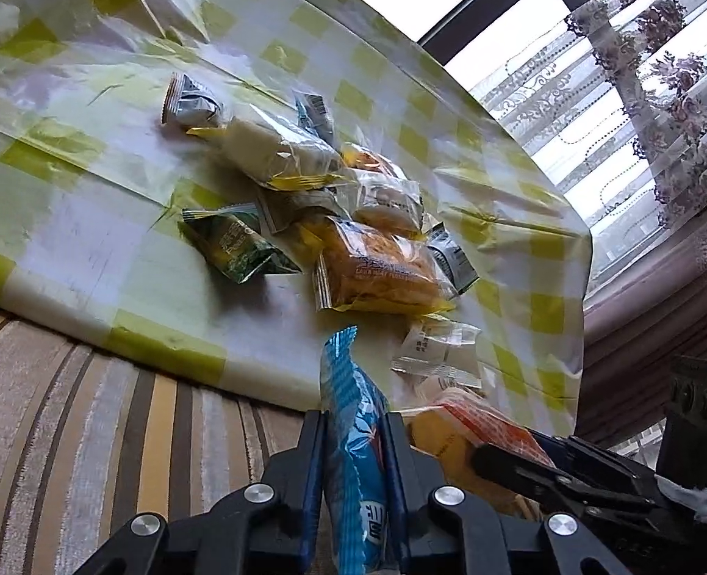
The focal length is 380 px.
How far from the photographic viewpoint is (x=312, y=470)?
87 millimetres

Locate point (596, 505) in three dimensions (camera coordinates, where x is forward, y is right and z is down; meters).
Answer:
(0.123, 0.111, 0.095)

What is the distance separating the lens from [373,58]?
1.687 ft

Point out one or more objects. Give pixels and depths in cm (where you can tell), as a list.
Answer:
- blue packet [357, 452]: 9.6 cm
- table [21, 195]

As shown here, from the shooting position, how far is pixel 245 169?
231 mm

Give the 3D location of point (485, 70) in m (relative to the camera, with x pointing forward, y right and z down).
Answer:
(0.719, 0.297, -0.500)

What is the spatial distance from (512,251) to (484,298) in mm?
108

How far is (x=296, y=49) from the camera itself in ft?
1.408

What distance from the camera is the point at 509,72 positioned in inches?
27.74

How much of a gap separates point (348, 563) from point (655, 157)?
123.2 centimetres

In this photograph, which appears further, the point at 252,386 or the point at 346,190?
the point at 346,190

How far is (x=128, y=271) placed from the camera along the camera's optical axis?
0.158 metres

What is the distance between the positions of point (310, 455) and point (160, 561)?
4.9cm

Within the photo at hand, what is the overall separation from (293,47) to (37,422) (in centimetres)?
49.8

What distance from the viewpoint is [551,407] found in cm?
40.7

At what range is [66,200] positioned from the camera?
0.151 meters

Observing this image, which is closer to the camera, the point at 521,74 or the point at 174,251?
the point at 174,251

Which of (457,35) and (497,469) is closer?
(497,469)
